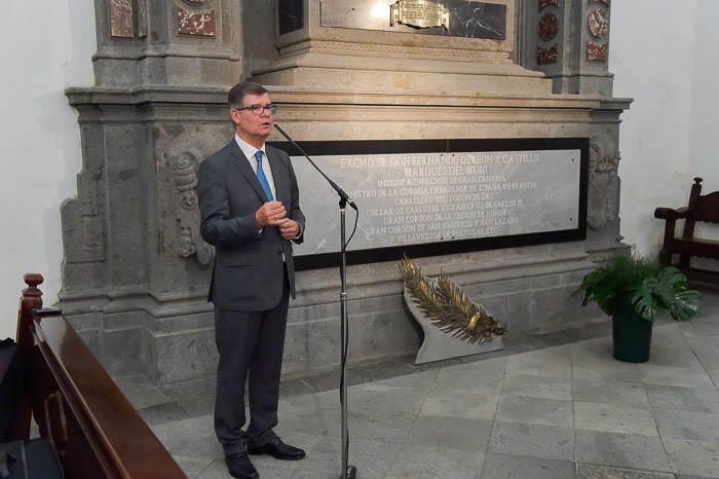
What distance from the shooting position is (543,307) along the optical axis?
557cm

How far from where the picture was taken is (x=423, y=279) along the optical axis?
4.88m

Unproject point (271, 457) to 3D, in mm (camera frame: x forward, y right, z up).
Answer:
(3346, -398, -988)

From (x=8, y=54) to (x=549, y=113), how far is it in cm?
367

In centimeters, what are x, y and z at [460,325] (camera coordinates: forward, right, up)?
(480, 66, -56)

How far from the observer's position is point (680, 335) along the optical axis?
17.6 ft

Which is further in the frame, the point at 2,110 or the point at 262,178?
the point at 2,110

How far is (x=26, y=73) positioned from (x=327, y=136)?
1767 millimetres

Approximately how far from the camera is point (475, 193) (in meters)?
5.27

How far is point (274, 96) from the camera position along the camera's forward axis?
4391 millimetres

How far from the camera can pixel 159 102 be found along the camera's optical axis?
4.14m

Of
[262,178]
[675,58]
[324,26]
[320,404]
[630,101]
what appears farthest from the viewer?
[675,58]

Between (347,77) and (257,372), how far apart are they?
7.43ft

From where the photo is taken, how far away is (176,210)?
4.28 metres

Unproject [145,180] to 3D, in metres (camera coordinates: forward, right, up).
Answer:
(4.40, -1.28, 0.35)

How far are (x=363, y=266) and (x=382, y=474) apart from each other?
188cm

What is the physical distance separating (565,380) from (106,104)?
10.3 ft

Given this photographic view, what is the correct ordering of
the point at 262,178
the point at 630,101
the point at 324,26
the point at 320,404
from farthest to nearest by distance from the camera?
the point at 630,101 → the point at 324,26 → the point at 320,404 → the point at 262,178

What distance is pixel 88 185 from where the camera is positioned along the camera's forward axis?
435 centimetres

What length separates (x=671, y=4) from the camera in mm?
6895

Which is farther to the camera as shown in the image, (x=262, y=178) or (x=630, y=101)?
(x=630, y=101)

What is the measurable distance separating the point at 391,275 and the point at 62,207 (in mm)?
2101
